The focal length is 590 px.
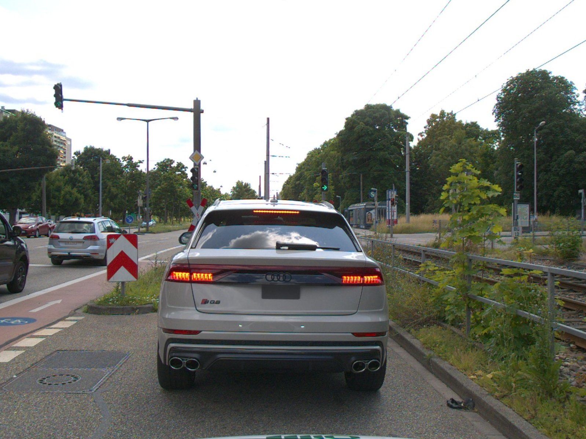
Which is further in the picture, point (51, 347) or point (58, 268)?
point (58, 268)

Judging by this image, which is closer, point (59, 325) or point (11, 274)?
point (59, 325)

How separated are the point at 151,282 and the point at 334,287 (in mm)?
7994

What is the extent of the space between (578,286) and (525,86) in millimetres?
66072

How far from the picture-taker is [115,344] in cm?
682

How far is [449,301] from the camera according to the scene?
7.91m

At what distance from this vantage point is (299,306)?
4.50 m

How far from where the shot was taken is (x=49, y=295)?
1131 centimetres

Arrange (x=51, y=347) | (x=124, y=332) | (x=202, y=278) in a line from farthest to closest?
(x=124, y=332)
(x=51, y=347)
(x=202, y=278)

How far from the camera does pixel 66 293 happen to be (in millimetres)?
11697

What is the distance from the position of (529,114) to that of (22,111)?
55786 millimetres

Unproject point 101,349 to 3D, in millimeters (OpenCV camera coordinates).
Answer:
(-2170, 1408, 6665)

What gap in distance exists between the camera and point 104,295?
11.6 m

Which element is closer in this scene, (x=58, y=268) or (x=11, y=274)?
(x=11, y=274)

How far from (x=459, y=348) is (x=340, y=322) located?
7.81 ft

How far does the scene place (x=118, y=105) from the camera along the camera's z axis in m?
22.0

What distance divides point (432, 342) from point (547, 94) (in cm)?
6959

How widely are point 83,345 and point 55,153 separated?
5710 centimetres

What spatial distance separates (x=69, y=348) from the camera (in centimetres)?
667

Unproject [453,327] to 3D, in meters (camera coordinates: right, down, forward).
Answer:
(1.94, 1.25, 7.21)

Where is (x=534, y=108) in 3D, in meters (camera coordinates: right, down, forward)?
(28.06, -12.36, 69.26)

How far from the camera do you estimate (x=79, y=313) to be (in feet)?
30.8

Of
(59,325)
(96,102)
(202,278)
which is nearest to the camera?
(202,278)
